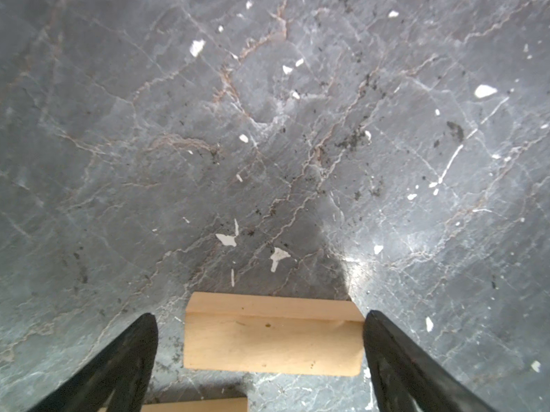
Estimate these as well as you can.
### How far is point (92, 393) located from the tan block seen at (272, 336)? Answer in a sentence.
My estimate is 5.9 cm.

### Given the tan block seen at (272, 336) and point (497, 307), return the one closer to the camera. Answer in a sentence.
The tan block seen at (272, 336) is nearer.

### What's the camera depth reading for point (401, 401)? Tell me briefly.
Close to 7.8 cm.

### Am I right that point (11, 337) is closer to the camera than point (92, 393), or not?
no

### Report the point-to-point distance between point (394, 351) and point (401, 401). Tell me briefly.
About 1.4 cm, straight-line.

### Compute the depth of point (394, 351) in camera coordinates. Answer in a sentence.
Its depth is about 7.9 cm.

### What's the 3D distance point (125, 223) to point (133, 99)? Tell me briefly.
About 5.0 cm apart.

